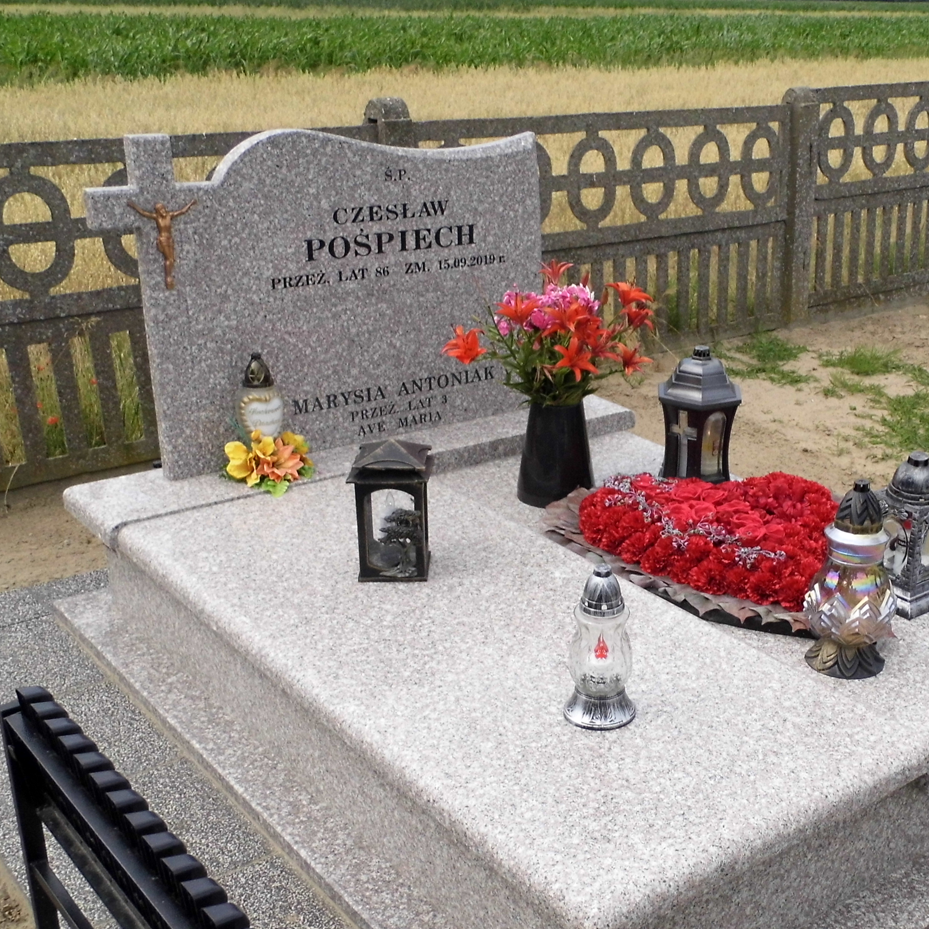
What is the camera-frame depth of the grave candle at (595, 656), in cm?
215.0
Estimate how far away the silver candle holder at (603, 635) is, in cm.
215.0
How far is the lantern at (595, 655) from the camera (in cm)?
215.0
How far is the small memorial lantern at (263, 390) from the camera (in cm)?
321.0
